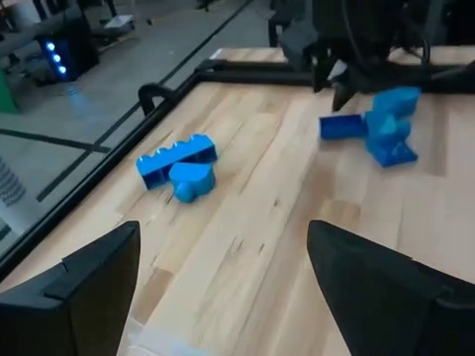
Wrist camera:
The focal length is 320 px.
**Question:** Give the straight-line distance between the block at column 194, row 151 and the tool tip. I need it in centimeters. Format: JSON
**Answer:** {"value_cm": 40.8}

